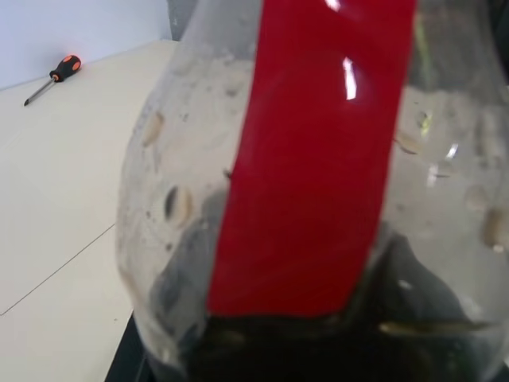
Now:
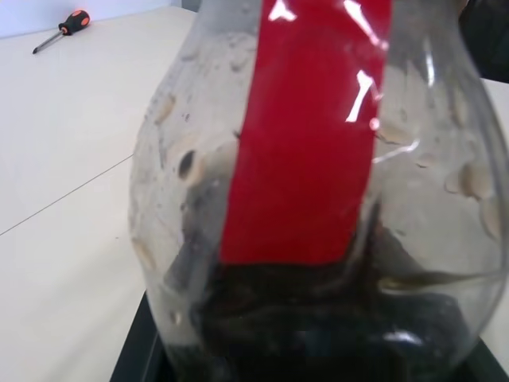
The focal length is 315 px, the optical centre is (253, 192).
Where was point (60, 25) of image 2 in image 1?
[52, 73]
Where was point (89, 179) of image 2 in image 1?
[82, 246]
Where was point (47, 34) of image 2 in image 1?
[38, 83]
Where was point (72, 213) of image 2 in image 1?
[65, 291]
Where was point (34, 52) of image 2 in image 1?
[26, 104]
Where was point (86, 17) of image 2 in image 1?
[77, 61]
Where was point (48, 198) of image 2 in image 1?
[38, 275]
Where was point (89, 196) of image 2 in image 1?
[83, 267]
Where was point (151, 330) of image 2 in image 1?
on the gripper
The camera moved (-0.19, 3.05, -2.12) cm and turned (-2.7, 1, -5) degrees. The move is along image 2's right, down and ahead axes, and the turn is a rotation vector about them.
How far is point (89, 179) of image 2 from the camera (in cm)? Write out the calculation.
Match in image 1: (82, 246)
Lens distortion: small
Without the rotation = (82, 246) rotated by (2.7, -1, 5) degrees = (72, 216)
Parallax in y = 216 - 179 = 37 px
Pixels from centre = 216 - 192 = 24 px
Depth = (focal length · move down - pixels from centre · move ahead) / parallax = (315 · 3.05 - 24 · (-2.12)) / 37 = (960.75 - (-50.88)) / 37 = 1011.63 / 37 = 27.3 cm
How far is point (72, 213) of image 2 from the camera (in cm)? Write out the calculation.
Match in image 1: (65, 291)
Lens distortion: small
Without the rotation = (65, 291) rotated by (2.7, -1, 5) degrees = (53, 259)
Parallax in y = 259 - 213 = 46 px
Pixels from centre = 259 - 192 = 67 px
Depth = (focal length · move down - pixels from centre · move ahead) / parallax = (315 · 3.05 - 67 · (-2.12)) / 46 = (960.75 - (-142.04)) / 46 = 1102.79 / 46 = 24.0 cm
